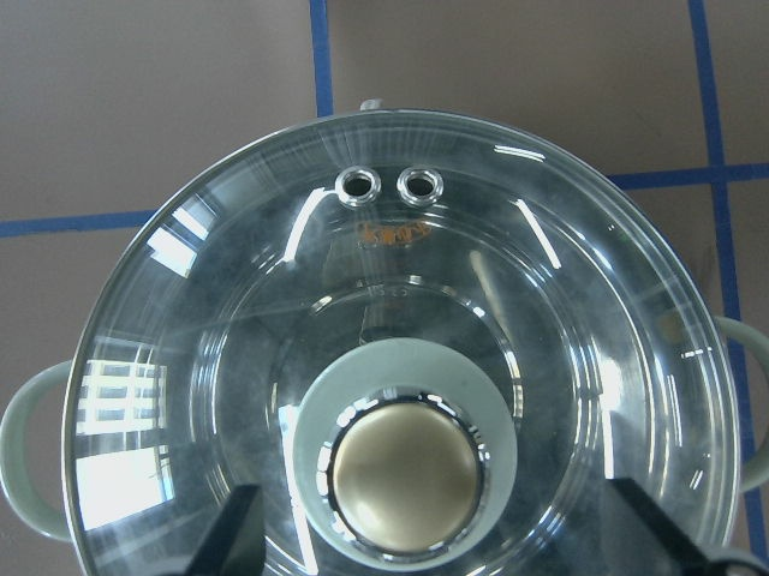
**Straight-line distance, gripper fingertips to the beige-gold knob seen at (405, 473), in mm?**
24

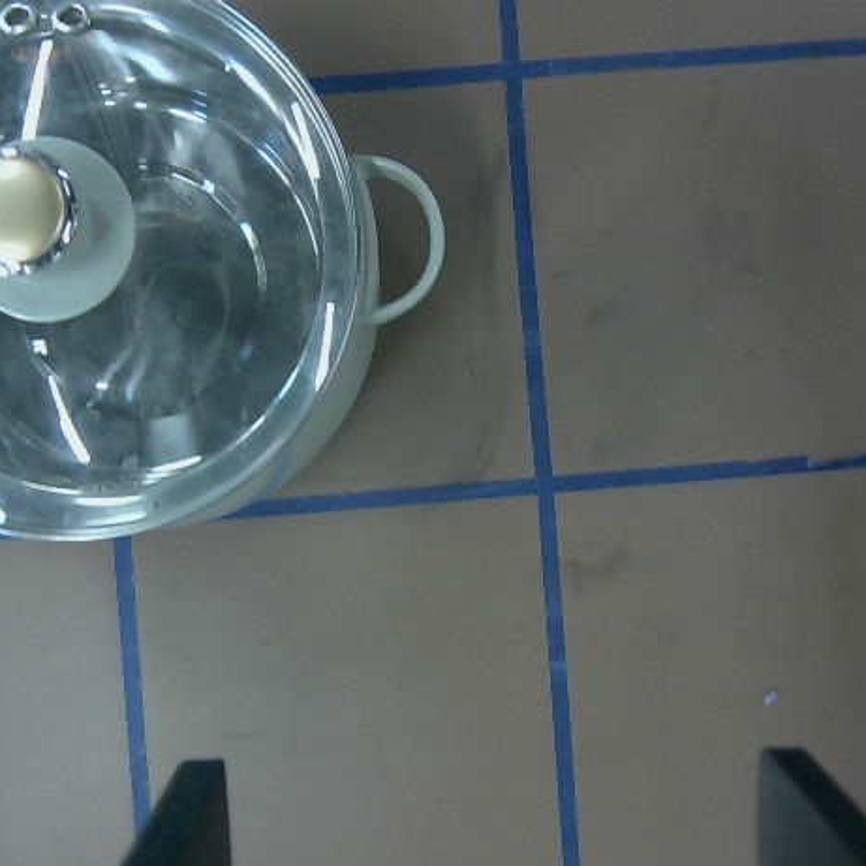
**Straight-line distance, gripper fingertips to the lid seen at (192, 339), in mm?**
338

